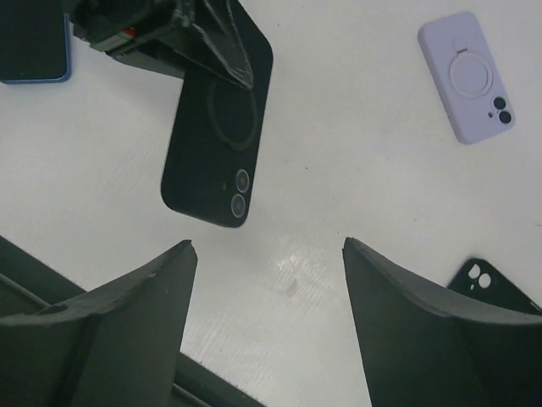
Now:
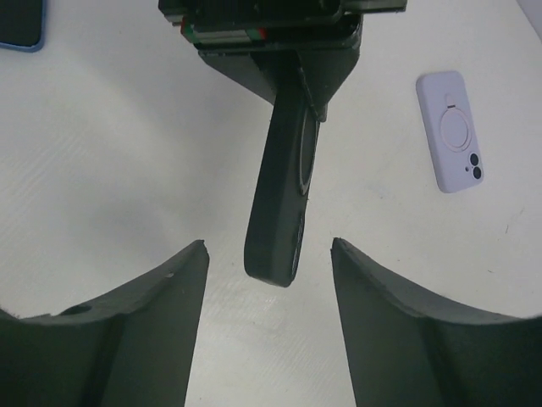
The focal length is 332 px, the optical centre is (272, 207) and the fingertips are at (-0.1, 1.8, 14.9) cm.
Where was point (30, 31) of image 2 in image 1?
[59, 66]
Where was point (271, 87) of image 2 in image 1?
[177, 69]
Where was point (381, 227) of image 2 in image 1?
[391, 188]
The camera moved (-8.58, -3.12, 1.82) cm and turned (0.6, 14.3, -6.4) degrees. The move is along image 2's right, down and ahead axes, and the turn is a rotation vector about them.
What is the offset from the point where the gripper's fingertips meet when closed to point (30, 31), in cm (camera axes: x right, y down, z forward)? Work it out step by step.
Match in image 1: (59, 66)
Lens distortion: small
Without the rotation = (59, 66) rotated by (-0.6, -14.3, 6.4) degrees = (-59, 6)
Parallax in x = -59 − 30 = -89 px
Pixels from centre = -59 − 272 = -331 px
Depth = (focal length × move right − pixels from centre × move ahead) ÷ parallax = (332 × (-8.58) − (-331) × 1.82) ÷ (-89) = (-2848.56 − (-602.42)) ÷ (-89) = -2246.14 ÷ (-89) = 25.2 cm
Right of the camera ≈ -18.6 cm
Down from the camera ≈ -13.5 cm
From the fingertips = (right, down, depth) − fingertips = (-18.6, -13.5, 25.2) − (-0.1, 1.8, 14.9) = (-18.5, -15.3, 10.3) cm
Is that point where the fingertips would close? no
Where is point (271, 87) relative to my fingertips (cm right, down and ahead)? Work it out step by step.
Match in image 1: (177, 69)
Lens distortion: small
Without the rotation = (177, 69) rotated by (-0.6, -14.3, 6.4) degrees = (98, 43)
Parallax in x = 98 − 271 = -173 px
Pixels from centre = 98 − 272 = -174 px
Depth = (focal length × move right − pixels from centre × move ahead) ÷ parallax = (332 × (-8.58) − (-174) × 1.82) ÷ (-173) = (-2848.56 − (-316.68)) ÷ (-173) = -2531.88 ÷ (-173) = 14.6 cm
Right of the camera = (x − centre x) × depth ÷ focal length = (271 − 272) × 14.6 ÷ 332 = 0.0 cm
Down from the camera = (y − centre y) × depth ÷ focal length = (87 − 207) × 14.6 ÷ 332 = -5.3 cm
From the fingertips = (right, down, depth) − fingertips = (0.0, -5.3, 14.6) − (-0.1, 1.8, 14.9) = (0.1, -7.1, -0.3) cm
Is that point where the fingertips would close? no
